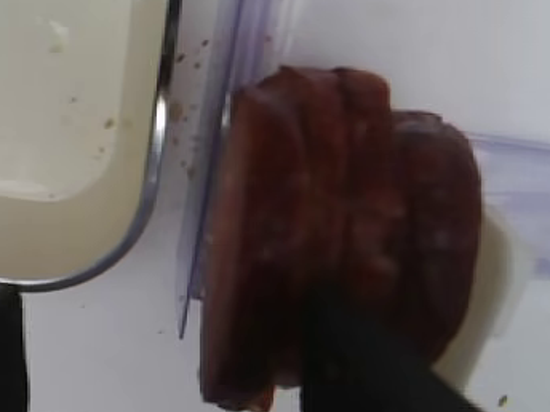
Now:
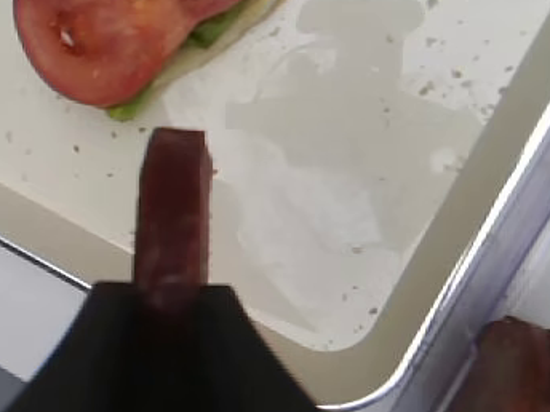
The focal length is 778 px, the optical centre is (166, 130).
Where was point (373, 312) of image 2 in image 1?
[109, 125]
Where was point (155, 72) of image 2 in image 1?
out of view
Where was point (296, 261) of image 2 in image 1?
out of view
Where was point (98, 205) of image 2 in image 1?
out of view
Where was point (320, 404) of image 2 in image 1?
[62, 275]
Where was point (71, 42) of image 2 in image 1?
out of view
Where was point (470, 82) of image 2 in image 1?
out of view
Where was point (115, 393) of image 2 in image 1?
on the gripper
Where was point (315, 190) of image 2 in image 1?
out of view
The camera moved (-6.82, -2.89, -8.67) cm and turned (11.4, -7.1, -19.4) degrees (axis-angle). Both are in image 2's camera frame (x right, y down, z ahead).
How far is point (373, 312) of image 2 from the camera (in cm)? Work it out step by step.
Same point in image 1: (109, 125)
Lens distortion: small
Corrected for the turn = (109, 125) rotated by (-11.4, 7.1, 19.4) degrees = (182, 276)
Shift in x = 182 − 373 = -191 px
Pixels from centre = 182 − 166 = 16 px
Depth = (focal length × move right − pixels from centre × move ahead) ÷ shift = (778 × (-6.82) − 16 × (-8.67)) ÷ (-191) = (-5305.96 − (-138.72)) ÷ (-191) = -5167.24 ÷ (-191) = 27.1 cm
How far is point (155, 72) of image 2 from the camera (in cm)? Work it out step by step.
Same point in image 1: out of view, so can't triangulate
Depth ≈ 25.0 cm
